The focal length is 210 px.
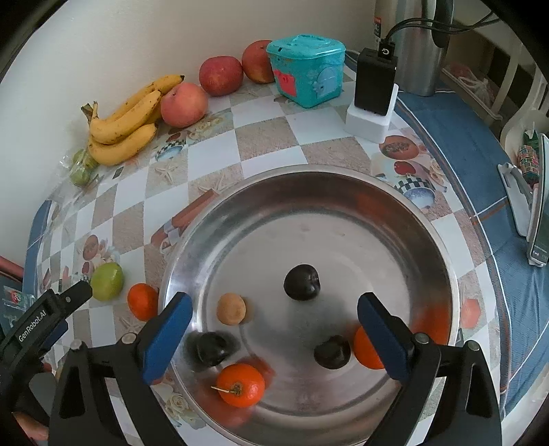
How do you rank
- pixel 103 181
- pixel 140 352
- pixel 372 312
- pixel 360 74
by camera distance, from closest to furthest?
pixel 140 352
pixel 372 312
pixel 360 74
pixel 103 181

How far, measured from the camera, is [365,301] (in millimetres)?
102

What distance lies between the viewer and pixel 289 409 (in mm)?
130

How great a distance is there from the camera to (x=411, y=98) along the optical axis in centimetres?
22.2

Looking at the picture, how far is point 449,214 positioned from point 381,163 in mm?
92

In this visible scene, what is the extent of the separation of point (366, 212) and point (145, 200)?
0.825ft

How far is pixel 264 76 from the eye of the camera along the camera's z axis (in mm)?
261

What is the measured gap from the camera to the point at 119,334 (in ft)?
0.590

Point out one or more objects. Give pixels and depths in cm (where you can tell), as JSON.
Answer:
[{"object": "teal box", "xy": [305, 68], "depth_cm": 17.9}, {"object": "small tan fruit", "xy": [231, 308], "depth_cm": 15.2}, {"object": "steel bottle", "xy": [415, 48]}, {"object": "large steel bowl", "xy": [342, 192], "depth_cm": 16.8}]

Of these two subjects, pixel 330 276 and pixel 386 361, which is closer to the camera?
pixel 386 361

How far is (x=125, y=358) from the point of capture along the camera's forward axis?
5.3 cm

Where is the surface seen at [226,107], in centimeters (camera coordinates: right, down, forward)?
(-7.1, -19.5, 27.0)

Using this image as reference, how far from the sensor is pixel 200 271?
0.175 meters

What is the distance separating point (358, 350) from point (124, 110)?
45.0 cm

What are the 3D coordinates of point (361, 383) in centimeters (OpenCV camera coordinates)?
(7.1, 11.9, 12.8)

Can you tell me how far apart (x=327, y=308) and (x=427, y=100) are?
351 mm

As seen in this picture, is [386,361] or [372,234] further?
[372,234]

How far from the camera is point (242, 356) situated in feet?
0.507
